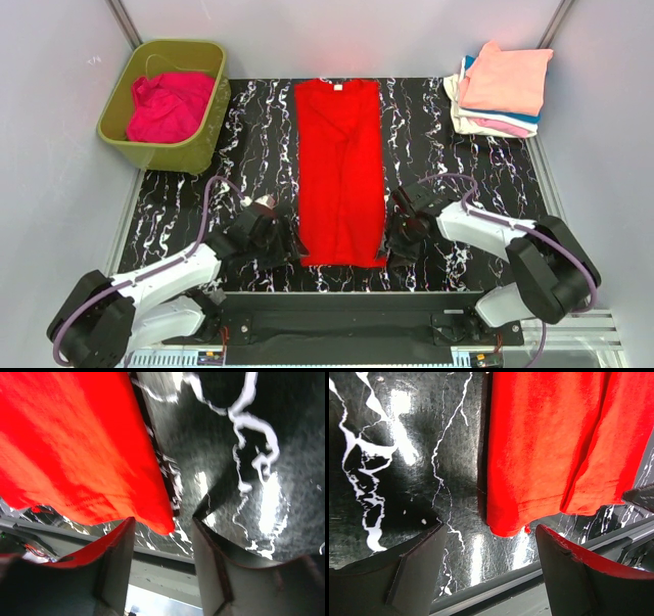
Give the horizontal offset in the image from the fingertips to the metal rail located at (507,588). 0.020 m to the right to line up with the metal rail located at (507,588).
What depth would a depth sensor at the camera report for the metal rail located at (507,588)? Somewhere near 0.243 m.
